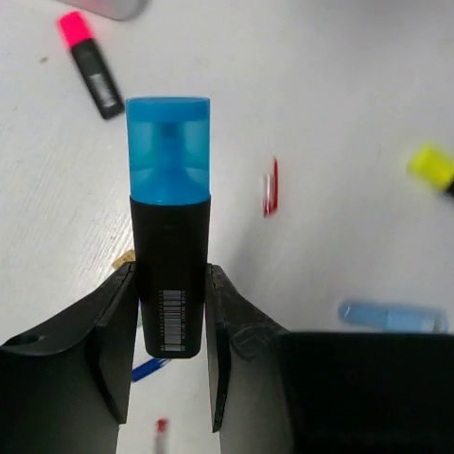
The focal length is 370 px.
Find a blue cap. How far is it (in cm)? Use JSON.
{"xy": [168, 128], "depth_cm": 11.0}
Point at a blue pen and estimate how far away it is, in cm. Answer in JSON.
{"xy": [148, 369], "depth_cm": 32.2}
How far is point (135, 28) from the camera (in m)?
0.352
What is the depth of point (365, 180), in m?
0.327
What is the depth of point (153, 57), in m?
0.348
